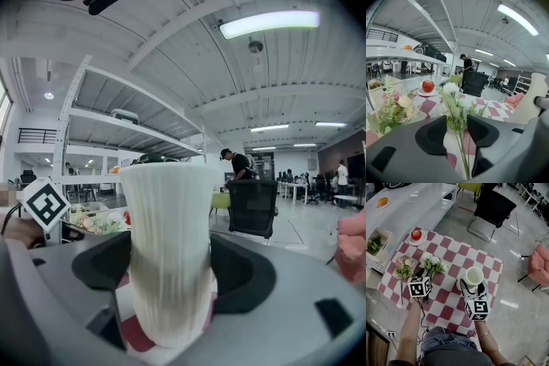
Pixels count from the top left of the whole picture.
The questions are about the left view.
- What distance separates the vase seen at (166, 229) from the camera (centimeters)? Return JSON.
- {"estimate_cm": 5.8}
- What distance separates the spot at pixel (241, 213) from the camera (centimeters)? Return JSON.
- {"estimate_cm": 107.2}
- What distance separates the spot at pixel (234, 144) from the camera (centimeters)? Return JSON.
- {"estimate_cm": 466.0}
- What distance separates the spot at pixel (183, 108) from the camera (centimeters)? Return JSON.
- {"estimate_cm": 224.6}
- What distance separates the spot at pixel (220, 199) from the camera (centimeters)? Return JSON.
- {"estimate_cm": 233.4}
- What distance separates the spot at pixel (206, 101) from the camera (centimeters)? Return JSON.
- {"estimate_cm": 227.8}
